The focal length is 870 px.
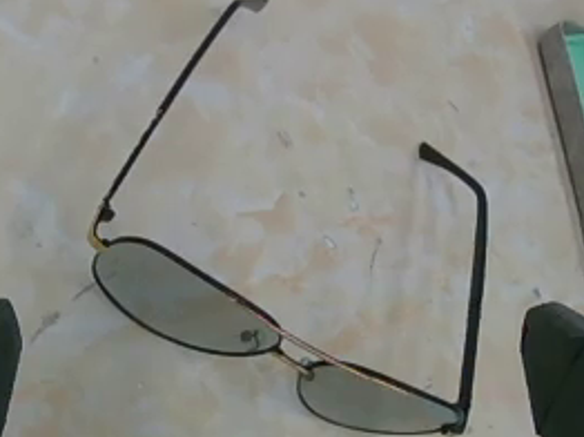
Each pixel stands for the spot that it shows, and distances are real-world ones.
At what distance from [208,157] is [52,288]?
84mm

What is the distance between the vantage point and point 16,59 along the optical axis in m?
0.309

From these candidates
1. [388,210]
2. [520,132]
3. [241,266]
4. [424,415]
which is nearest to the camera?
[424,415]

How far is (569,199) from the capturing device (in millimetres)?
441

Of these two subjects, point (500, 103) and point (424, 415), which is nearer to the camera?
point (424, 415)

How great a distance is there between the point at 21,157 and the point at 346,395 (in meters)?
0.136

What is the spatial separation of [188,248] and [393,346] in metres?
0.092

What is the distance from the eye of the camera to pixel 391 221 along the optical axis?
14.64 inches

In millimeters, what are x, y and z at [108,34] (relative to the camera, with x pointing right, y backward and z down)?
(-71, -333, -71)

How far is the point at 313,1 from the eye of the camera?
0.401 m

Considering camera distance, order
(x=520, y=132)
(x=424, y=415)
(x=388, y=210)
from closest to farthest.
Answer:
(x=424, y=415) < (x=388, y=210) < (x=520, y=132)

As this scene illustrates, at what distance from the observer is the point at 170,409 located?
11.31 inches

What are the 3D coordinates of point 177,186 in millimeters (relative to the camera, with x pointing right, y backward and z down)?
(-43, -323, -12)

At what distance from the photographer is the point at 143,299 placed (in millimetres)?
280

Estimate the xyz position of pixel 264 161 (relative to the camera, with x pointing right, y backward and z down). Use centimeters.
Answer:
(-1.1, -34.9, -2.3)

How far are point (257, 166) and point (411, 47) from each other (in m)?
0.122

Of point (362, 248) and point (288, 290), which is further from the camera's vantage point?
point (362, 248)

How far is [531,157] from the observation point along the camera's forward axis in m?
0.438

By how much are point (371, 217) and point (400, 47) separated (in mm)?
99

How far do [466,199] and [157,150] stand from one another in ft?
0.501

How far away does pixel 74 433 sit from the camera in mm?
268

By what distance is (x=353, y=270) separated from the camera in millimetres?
351

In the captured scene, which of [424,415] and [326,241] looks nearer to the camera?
[424,415]
